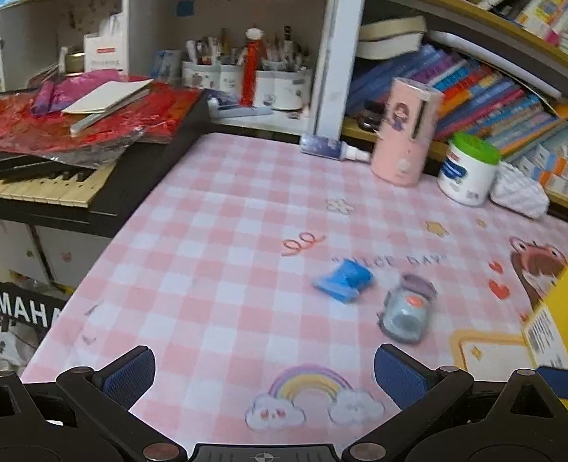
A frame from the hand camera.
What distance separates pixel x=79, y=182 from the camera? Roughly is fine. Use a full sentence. Pixel x=79, y=182 sits 42cm from the camera.
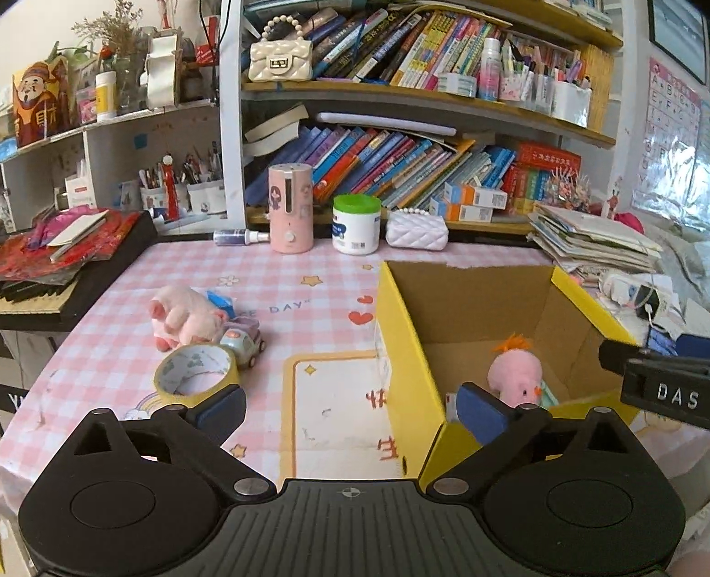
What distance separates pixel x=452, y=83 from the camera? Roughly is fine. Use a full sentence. Pixel x=452, y=83 sits 60cm from the camera.
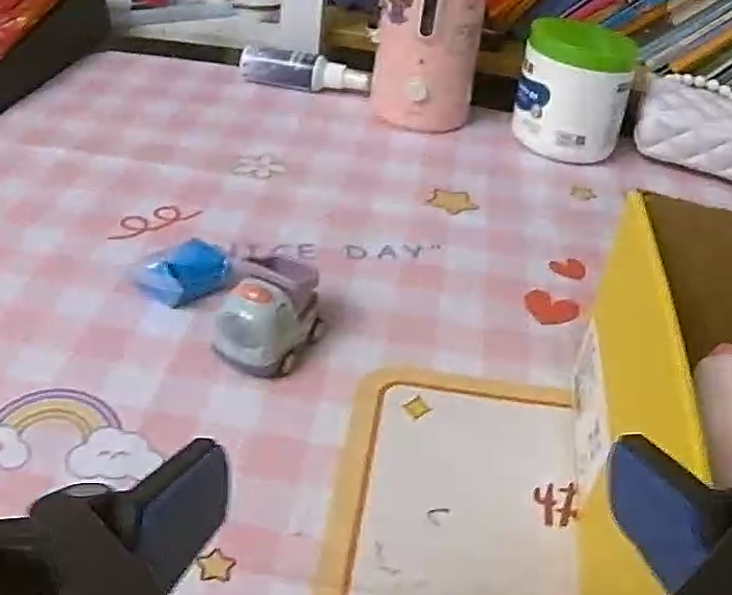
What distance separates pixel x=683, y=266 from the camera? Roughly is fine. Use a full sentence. Pixel x=683, y=266 sits 36cm from the camera.
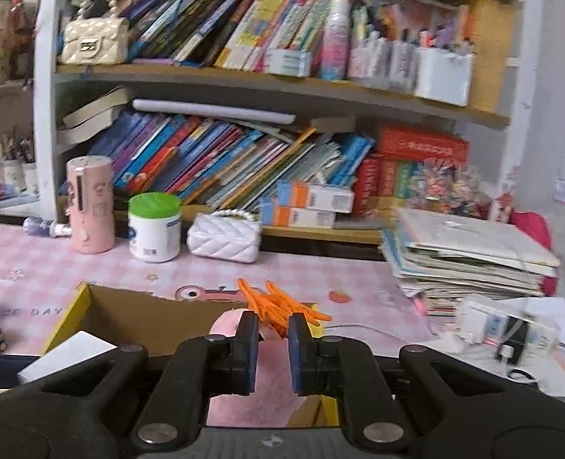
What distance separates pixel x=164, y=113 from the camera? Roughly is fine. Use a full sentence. Pixel x=164, y=113 sits 74cm from the camera.
